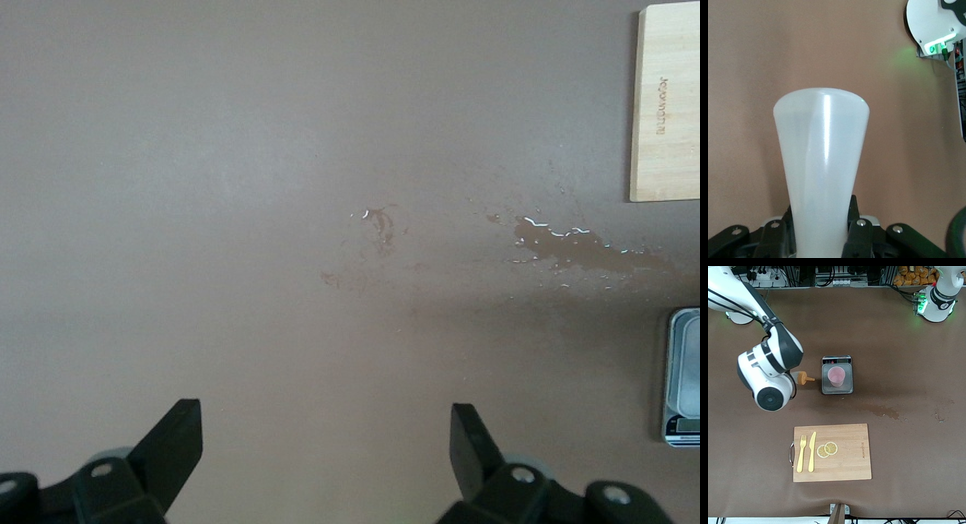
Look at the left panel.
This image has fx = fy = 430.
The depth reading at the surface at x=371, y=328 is 611 mm.
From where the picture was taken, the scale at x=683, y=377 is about 563 mm away.
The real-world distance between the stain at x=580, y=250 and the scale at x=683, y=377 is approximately 216 mm.
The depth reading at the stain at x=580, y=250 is 580 mm.
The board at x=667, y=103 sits 535 mm from the camera.
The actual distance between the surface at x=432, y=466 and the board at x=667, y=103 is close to 593 mm.
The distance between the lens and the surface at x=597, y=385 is 609 mm.
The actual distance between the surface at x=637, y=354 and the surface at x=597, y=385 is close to 70 mm.
